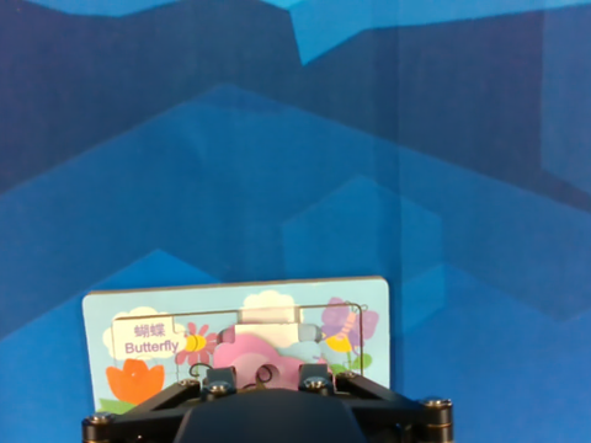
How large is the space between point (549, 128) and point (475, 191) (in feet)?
0.147

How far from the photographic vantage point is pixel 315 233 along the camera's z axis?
10.70 inches

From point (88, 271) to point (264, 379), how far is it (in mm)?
103

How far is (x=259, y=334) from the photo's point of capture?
276 millimetres

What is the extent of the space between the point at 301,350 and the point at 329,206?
0.244 ft

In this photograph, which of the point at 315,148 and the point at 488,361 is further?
the point at 488,361

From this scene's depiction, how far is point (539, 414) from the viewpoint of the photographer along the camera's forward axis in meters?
0.303

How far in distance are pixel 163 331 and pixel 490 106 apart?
191mm

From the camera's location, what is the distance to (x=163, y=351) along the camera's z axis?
27.5cm

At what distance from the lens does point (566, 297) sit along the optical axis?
29.0cm

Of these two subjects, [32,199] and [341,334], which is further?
[341,334]

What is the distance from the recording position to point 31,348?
0.271 metres

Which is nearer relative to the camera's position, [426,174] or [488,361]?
[426,174]

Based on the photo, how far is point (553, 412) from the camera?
303mm

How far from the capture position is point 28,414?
0.278 meters

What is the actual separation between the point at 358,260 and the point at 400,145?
5.9 cm

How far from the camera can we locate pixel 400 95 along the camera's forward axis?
26.2 centimetres

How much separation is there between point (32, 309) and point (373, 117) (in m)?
0.189

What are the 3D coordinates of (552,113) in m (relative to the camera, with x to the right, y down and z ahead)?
(0.121, -0.051, 0.270)

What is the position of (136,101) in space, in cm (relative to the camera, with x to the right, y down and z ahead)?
(-7.3, -5.5, 25.2)

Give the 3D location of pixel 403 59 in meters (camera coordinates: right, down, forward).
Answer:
(0.049, -0.074, 0.259)
